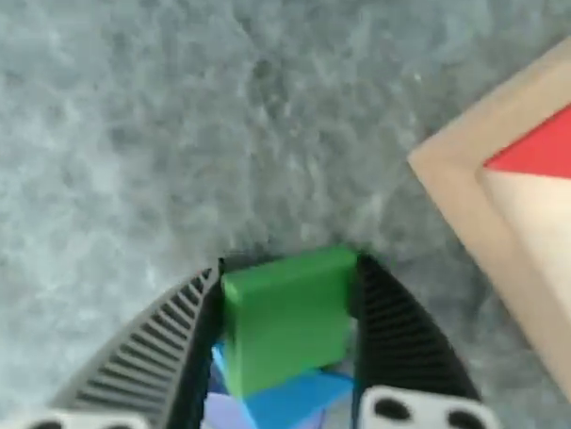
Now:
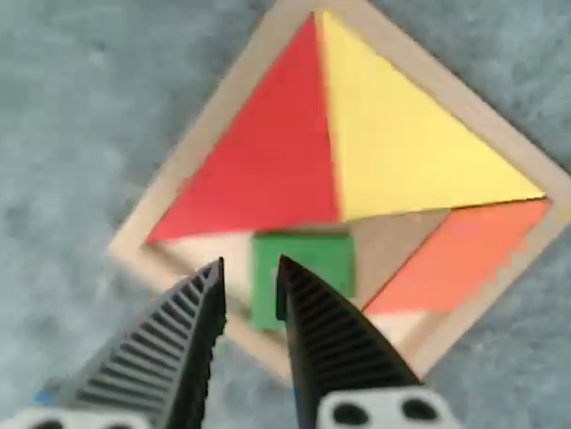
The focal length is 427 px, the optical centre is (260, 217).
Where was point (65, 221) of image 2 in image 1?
[309, 133]
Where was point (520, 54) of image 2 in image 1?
out of view
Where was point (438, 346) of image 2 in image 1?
out of view
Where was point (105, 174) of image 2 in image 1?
[399, 70]
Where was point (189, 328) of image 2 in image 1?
on the gripper
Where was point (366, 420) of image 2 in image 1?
on the gripper
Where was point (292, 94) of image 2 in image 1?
out of view
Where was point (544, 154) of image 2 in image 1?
out of view
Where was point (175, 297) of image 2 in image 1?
on the gripper
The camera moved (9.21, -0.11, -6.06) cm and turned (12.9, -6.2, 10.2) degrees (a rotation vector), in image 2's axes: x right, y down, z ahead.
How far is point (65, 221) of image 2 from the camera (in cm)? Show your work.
Same point in image 1: (309, 133)
Lens distortion: small
Corrected for the turn = (309, 133) rotated by (-12.9, 6.2, -10.2) degrees = (348, 218)
Parallax in x = 348 - 65 = 283 px
Pixels from centre = 348 - 260 = 88 px
Depth = (focal length × move right - pixels from centre × move ahead) / parallax = (427 × 9.21 - 88 × (-6.06)) / 283 = (3932.67 - (-533.28)) / 283 = 4465.95 / 283 = 15.8 cm
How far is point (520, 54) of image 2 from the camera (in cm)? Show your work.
Same point in image 1: out of view, so can't triangulate
Depth by eye ≈ 13.9 cm
